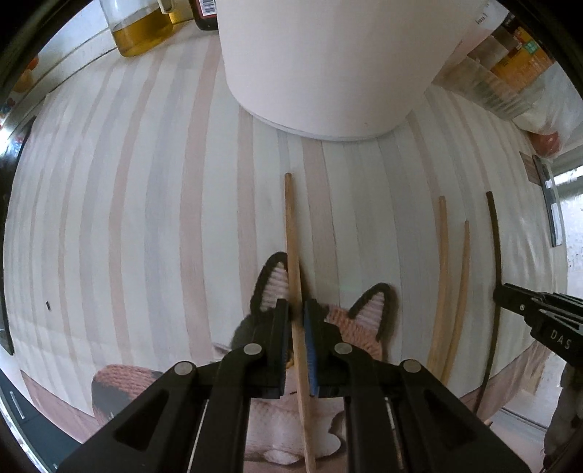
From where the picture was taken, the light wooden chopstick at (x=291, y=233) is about 13.5 centimeters away.
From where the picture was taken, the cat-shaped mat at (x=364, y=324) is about 13.4 centimeters away.
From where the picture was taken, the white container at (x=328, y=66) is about 7.7 centimeters away.
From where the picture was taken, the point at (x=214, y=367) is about 7.0 centimeters away.
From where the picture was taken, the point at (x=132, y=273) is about 12.5 centimeters away.
